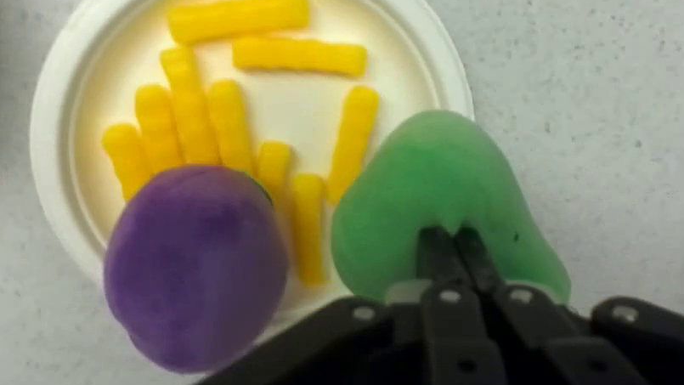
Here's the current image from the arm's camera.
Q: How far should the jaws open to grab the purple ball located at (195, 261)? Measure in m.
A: 0.066 m
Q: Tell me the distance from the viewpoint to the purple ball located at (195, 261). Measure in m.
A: 0.207 m
